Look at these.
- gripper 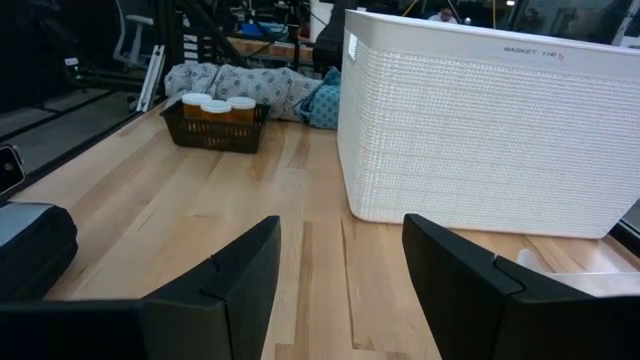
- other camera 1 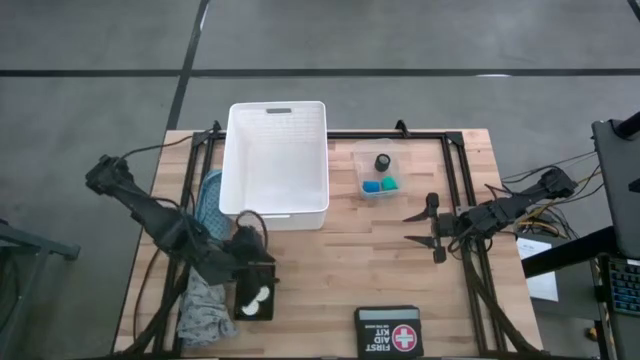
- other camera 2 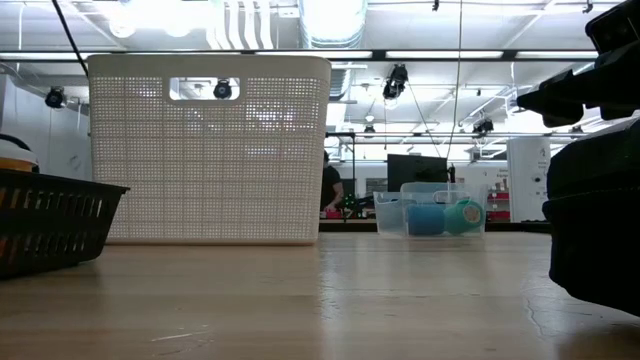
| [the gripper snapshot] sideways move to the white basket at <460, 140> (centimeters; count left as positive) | -13.4 |
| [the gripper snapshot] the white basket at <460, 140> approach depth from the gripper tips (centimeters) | 22.6 |
